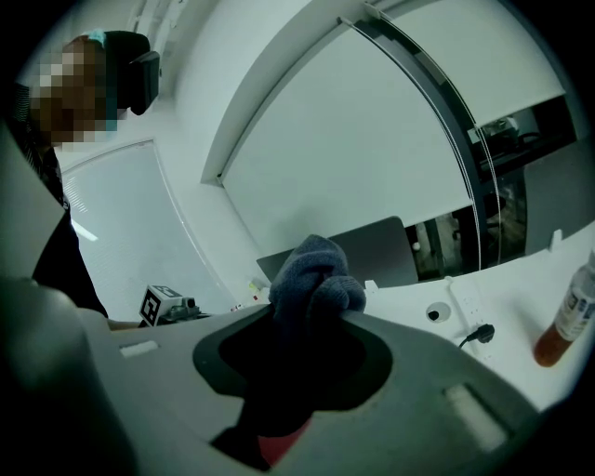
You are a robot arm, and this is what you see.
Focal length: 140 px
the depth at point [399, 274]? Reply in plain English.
Point [399, 274] has a depth from the camera of 36.9 centimeters.

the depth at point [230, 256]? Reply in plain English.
Point [230, 256] has a depth from the camera of 99.3 centimeters.

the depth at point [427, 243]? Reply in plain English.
Point [427, 243] has a depth from the camera of 140.6 centimeters.

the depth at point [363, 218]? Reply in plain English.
Point [363, 218] has a depth from the camera of 54.5 centimeters.

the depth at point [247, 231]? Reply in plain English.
Point [247, 231] has a depth from the camera of 112.4 centimeters.

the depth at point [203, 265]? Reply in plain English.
Point [203, 265] has a depth from the camera of 88.1 centimeters.

